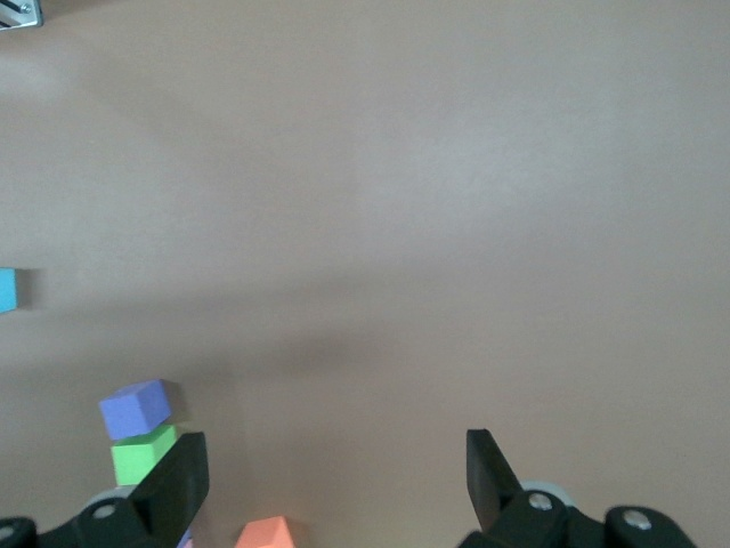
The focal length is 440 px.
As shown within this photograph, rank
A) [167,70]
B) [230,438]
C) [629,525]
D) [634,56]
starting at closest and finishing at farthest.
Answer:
[629,525] → [634,56] → [167,70] → [230,438]

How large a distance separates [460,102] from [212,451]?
0.620 m

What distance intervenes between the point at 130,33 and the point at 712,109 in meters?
0.769

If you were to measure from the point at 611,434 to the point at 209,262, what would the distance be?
2.034 ft

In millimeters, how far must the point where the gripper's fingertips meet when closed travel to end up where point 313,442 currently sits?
533

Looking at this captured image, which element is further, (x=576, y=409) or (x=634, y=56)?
(x=576, y=409)

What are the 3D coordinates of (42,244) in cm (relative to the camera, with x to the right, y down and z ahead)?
(-48.4, -4.6, 65.1)

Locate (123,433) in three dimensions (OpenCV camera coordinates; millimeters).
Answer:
(-339, 219, 608)

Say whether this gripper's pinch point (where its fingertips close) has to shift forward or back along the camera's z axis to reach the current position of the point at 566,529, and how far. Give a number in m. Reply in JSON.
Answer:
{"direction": "back", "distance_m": 0.066}

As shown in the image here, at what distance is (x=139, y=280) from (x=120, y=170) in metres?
0.159

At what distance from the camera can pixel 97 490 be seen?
2.298 ft

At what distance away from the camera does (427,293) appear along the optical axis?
612 millimetres

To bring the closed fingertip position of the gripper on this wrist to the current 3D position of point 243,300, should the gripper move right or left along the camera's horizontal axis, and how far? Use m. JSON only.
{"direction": "left", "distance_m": 0.168}

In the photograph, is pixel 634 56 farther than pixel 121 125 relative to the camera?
No

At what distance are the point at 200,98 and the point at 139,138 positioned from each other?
0.105 m

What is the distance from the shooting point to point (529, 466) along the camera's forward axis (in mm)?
631

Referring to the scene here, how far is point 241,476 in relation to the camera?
67.5cm

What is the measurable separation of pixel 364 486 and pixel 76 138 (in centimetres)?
65.9

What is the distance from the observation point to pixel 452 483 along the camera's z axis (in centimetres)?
64.6

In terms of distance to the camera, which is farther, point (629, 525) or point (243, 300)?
point (243, 300)

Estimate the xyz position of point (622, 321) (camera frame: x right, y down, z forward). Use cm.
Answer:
(34.4, 6.2, 59.3)

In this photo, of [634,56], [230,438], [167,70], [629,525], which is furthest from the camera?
[230,438]

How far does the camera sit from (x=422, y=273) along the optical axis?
0.609 meters

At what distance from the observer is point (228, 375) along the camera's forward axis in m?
0.654

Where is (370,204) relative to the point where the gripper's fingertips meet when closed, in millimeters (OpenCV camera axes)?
(14, -156, 439)

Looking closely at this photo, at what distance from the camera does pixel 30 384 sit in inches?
26.84

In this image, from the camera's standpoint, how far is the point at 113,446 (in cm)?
62.0
